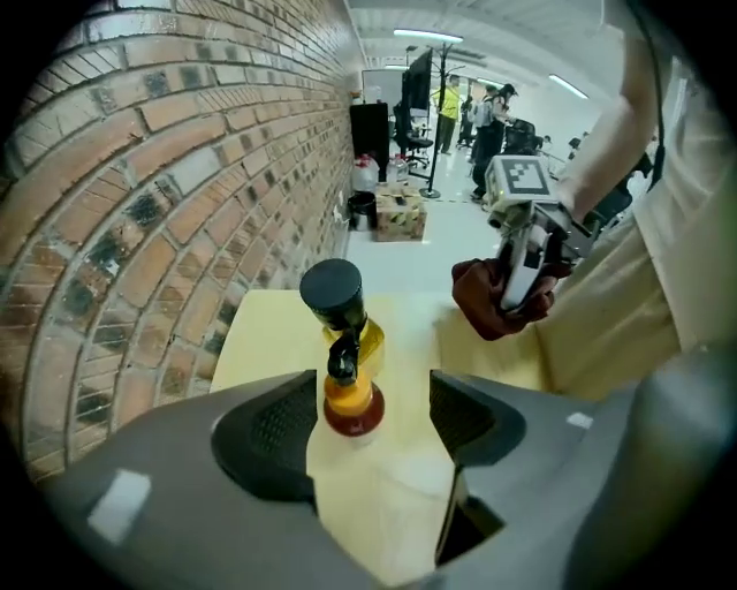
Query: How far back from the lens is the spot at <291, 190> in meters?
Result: 0.551 m.
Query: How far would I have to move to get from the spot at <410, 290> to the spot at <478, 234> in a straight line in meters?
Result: 1.061 m.
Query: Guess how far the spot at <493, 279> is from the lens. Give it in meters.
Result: 0.184 m.
